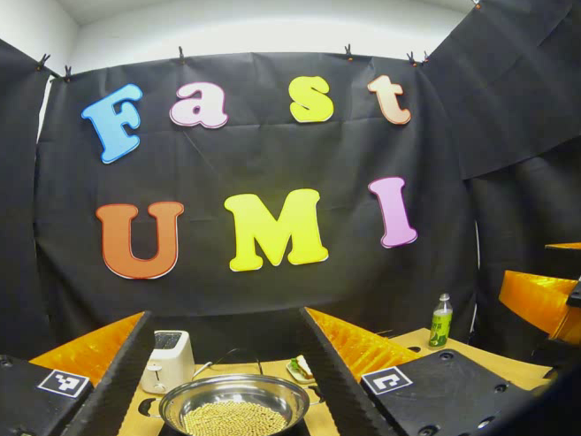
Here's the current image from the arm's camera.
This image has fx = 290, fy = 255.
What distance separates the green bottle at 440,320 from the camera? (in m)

0.693 metres.

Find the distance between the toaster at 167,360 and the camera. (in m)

0.524 metres.

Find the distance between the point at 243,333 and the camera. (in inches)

33.9 inches.

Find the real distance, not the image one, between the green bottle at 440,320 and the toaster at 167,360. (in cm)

72.7 centimetres.

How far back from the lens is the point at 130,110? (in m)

0.911 metres.

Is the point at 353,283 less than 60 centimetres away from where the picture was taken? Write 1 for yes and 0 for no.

0

